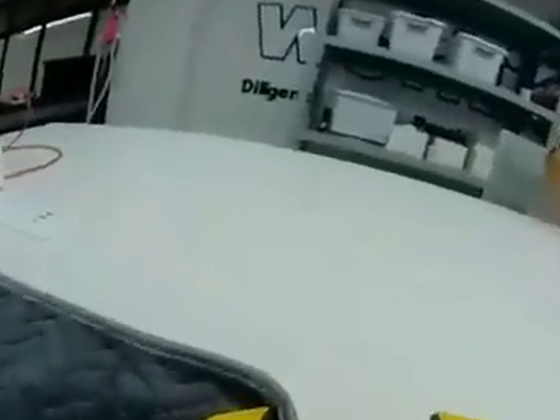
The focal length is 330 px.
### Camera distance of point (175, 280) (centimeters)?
Point (175, 280) sits about 26.4 centimeters away.

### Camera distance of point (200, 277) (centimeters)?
Point (200, 277) sits about 27.2 centimeters away.

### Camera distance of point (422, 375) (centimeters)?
Point (422, 375) sits about 16.4 centimeters away.

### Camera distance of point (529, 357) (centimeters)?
Point (529, 357) sits about 17.1 centimeters away.

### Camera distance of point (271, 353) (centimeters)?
Point (271, 353) sits about 18.3 centimeters away.

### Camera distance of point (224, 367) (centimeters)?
Point (224, 367) sits about 15.3 centimeters away.

